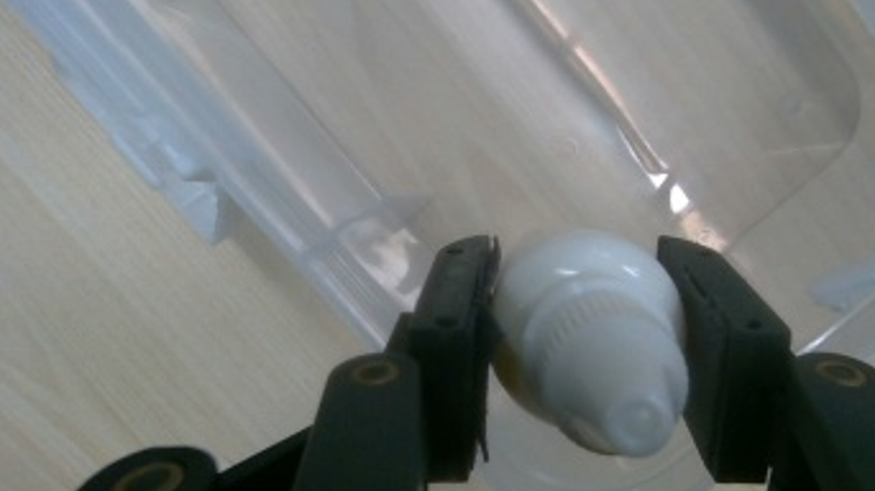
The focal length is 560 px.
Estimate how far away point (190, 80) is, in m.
0.128
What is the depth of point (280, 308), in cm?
22.6
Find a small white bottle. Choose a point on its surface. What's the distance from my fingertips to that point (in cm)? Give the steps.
Where the fingertips would meet: pixel (564, 275), depth ~ 11.2 cm
Small white bottle: pixel (592, 366), depth ~ 7.2 cm
Ahead = object depth - fingertip depth = 7.2 - 11.2 = -4.0 cm
Right of the fingertips ~ 0.0 cm
Down from the fingertips ~ 0.9 cm
Total distance = sqrt(ahead**2 + right**2 + down**2) = sqrt((-4.0)**2 + 0.0**2 + 0.9**2) = 4.1 cm
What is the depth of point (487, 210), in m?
0.224
